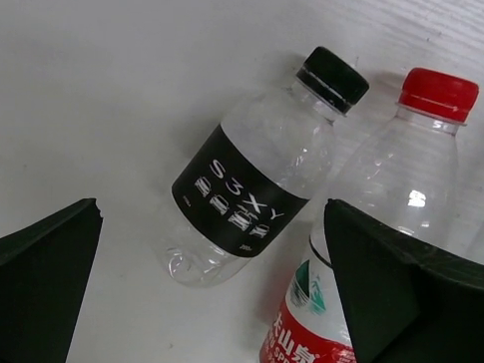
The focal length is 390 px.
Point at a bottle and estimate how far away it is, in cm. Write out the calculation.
Location: (263, 163)
Opposite edges: (172, 276), (343, 62)
Size in pixels = sqrt((343 - 172)^2 + (276 - 62)^2) = 274 px
True size: about 13.4 cm
Depth = focal length * true size / size in pixels = 390 * 13.4 / 274 = 19.1 cm
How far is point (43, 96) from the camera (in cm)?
23.8
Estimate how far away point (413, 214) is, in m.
0.189
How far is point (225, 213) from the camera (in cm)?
18.1
